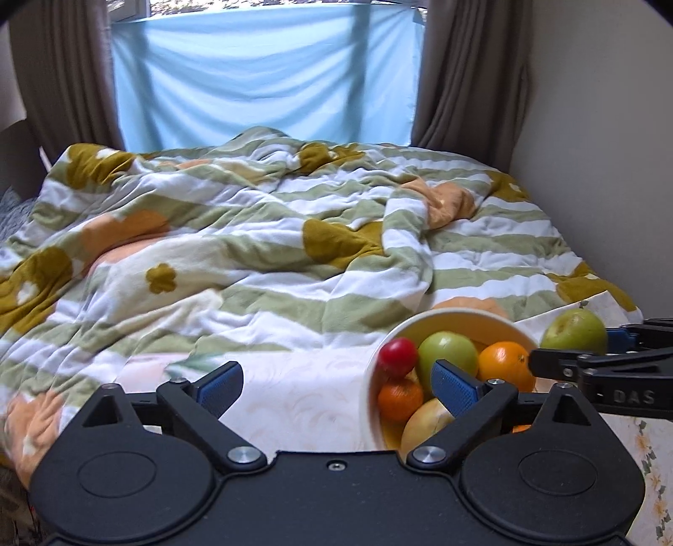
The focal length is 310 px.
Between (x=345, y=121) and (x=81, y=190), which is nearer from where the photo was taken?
(x=81, y=190)

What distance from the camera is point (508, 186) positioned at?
90.8 centimetres

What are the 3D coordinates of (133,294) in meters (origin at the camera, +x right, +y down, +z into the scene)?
(-0.383, 0.001, 0.503)

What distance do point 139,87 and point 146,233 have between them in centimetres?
87.0

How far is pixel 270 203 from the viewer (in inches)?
26.86

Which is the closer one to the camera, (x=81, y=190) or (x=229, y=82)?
(x=81, y=190)

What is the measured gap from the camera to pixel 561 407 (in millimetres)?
78

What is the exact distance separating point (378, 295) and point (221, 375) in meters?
0.389

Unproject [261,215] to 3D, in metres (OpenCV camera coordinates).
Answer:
(-0.165, -0.171, 0.659)

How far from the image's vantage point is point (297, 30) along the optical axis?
2.896ft

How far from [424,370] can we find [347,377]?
0.229 ft

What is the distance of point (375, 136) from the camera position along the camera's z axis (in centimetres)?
126.5

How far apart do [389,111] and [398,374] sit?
4.273ft

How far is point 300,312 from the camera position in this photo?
528mm

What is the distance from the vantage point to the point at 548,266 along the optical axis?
65.5 cm

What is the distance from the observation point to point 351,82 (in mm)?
1078

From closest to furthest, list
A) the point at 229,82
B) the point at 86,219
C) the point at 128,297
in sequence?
the point at 128,297
the point at 86,219
the point at 229,82

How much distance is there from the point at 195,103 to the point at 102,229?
792mm

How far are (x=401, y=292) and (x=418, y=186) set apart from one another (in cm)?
41.3

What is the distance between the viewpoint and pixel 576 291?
503 millimetres

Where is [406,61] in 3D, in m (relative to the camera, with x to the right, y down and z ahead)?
(0.290, -0.969, 1.020)

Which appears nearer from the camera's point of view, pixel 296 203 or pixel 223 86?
pixel 296 203

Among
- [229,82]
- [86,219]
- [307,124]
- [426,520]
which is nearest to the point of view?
[426,520]
